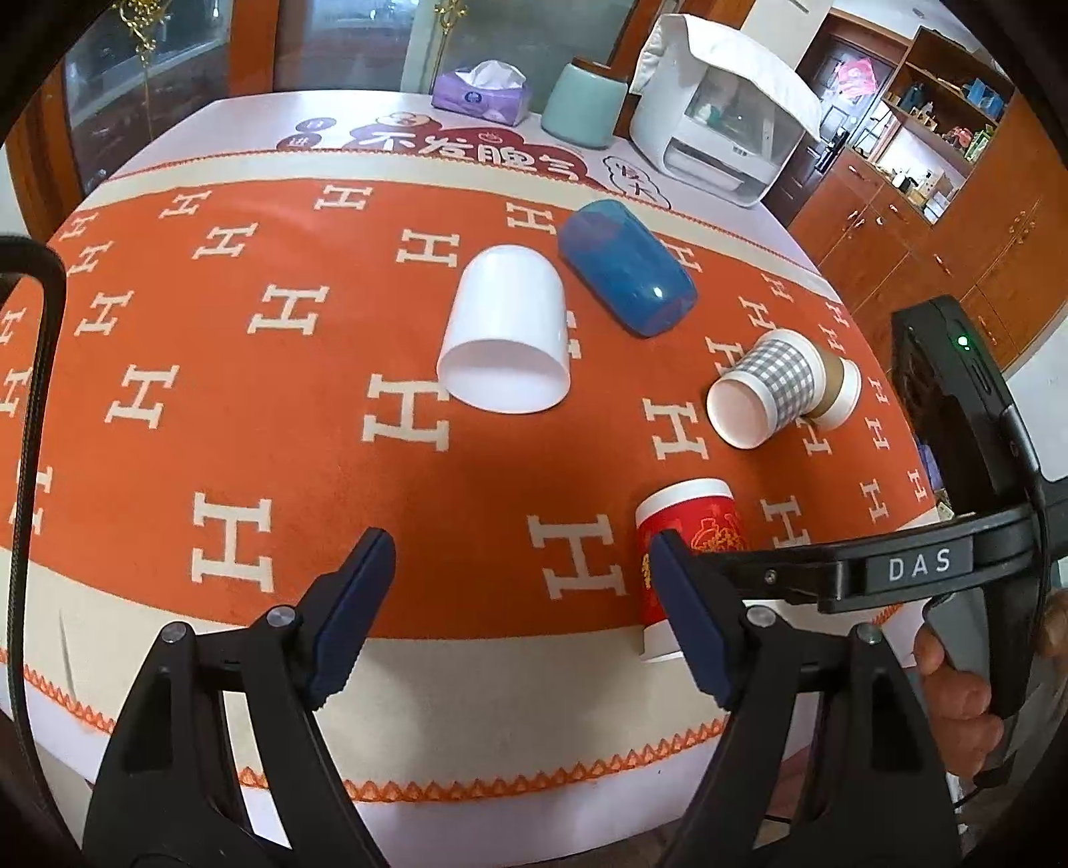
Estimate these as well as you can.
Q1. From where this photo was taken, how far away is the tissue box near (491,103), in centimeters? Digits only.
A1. 47.8

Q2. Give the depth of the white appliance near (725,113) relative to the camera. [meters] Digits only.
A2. 0.471

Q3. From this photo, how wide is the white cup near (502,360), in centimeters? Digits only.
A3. 6.6

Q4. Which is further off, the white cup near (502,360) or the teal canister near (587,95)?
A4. teal canister

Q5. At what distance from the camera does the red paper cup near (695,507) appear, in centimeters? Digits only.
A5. 18.0

